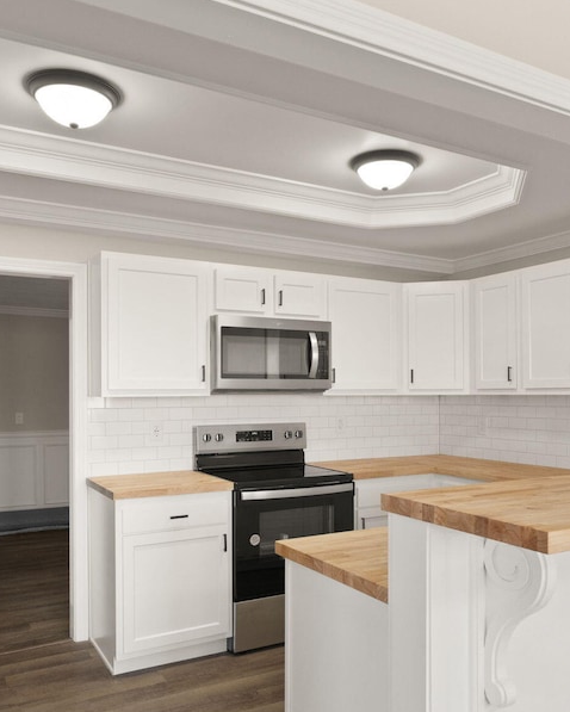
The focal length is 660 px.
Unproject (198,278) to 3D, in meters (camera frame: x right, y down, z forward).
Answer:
(-0.49, -0.44, 3.79)

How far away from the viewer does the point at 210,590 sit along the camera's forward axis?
340 centimetres

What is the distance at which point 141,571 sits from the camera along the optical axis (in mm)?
3231

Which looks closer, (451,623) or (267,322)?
(451,623)

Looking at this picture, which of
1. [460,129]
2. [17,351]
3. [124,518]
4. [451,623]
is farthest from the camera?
[17,351]

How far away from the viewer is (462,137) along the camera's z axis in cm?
233

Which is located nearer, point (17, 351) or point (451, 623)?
point (451, 623)

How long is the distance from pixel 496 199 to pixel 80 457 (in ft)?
8.83

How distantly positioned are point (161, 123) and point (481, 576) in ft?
7.45

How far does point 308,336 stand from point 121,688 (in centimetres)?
220

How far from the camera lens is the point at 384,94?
1872mm

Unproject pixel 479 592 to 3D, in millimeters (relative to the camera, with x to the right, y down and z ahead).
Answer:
(384, 465, 1278)

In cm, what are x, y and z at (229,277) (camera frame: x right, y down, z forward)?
(-32, -46, 389)

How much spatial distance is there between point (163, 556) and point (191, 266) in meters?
1.60

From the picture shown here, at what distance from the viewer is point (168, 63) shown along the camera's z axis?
5.41ft

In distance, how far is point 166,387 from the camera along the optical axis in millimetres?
3665

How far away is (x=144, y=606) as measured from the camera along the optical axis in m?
3.23

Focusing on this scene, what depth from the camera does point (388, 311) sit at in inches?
177

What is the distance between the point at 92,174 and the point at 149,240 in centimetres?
88

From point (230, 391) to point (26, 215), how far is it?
4.81 feet

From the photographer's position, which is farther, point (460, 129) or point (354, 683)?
point (460, 129)

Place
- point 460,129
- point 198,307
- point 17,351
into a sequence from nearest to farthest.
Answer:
point 460,129 → point 198,307 → point 17,351

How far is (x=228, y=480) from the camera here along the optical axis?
11.7 feet
